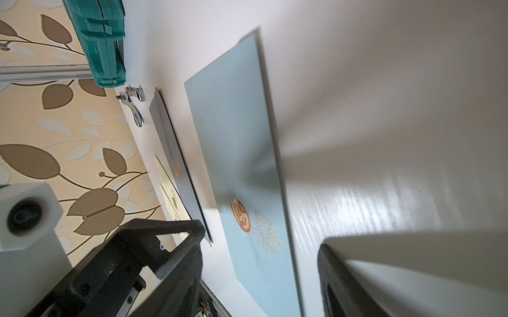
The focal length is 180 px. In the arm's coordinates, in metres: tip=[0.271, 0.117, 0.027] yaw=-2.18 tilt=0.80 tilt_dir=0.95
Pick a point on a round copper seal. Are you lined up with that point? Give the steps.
Round copper seal: pixel (240, 215)
Where the gripper would land, going straight down: (288, 229)
Error right in the picture ≈ -0.051 m
Error up in the picture ≈ -0.026 m (measured parallel to the ground, though from here the point appears above the landing spot)
Picture right, in the arm's axes = (cos(yaw), sin(yaw)) = (cos(-2.18), sin(-2.18)) = (-0.572, -0.820)
Picture up, in the arm's axes = (-sin(yaw), cos(yaw)) = (0.820, -0.572)
Move = error right × picture right + error up × picture up = -0.051 × (-0.572, -0.820) + (-0.026) × (0.820, -0.572) = (0.008, 0.057) m
Target = tip + move = (0.271, 0.117) + (0.008, 0.057) = (0.279, 0.174) m
Distance to move = √(0.008² + 0.057²) = 0.058 m
Lined up (within 0.02 m)? 0.058 ≥ 0.02, so no
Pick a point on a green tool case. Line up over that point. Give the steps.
Green tool case: pixel (96, 17)
Where the gripper would land, going straight down: (288, 229)
Error right in the picture ≈ -0.302 m
Error up in the picture ≈ 0.134 m
Picture right, in the arm's axes = (cos(yaw), sin(yaw)) = (cos(-2.18), sin(-2.18)) = (-0.572, -0.820)
Picture up, in the arm's axes = (-sin(yaw), cos(yaw)) = (0.820, -0.572)
Move = error right × picture right + error up × picture up = -0.302 × (-0.572, -0.820) + 0.134 × (0.820, -0.572) = (0.283, 0.171) m
Target = tip + move = (0.271, 0.117) + (0.283, 0.171) = (0.554, 0.288) m
Distance to move = √(0.283² + 0.171²) = 0.331 m
Lined up already (within 0.02 m)? 0.331 ≥ 0.02, so no
